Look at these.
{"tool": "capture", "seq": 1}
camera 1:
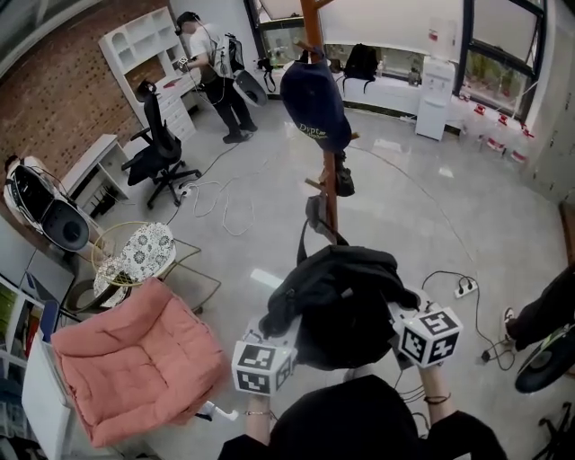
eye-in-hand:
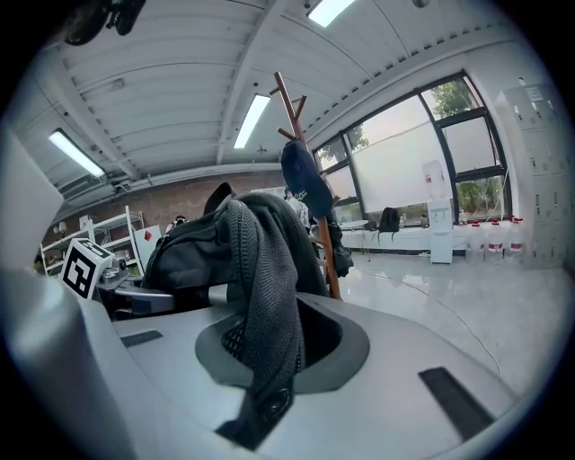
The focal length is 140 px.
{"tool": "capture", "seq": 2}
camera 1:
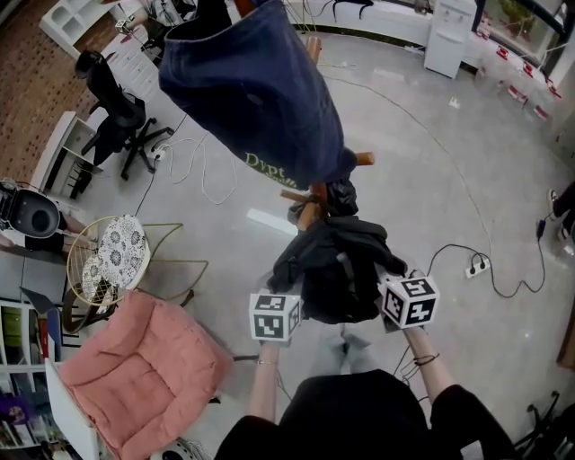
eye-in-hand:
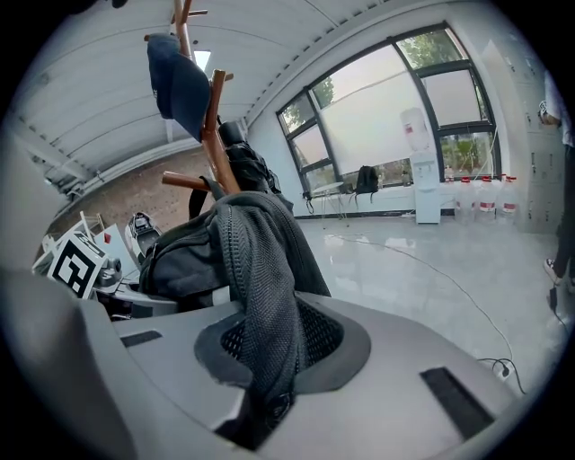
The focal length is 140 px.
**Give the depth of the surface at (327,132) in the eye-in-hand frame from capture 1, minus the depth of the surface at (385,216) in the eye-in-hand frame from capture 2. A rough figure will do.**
64 cm

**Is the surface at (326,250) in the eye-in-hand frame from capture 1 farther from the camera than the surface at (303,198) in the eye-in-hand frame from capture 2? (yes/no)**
No

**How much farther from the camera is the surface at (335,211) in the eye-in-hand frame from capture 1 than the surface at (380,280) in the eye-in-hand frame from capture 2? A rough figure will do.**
228 cm

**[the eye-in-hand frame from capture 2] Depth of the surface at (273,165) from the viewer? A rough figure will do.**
Around 310 cm

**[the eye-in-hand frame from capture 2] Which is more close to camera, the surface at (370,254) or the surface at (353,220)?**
The surface at (370,254)

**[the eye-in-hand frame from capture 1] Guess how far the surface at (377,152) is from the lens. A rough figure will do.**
Around 201 cm

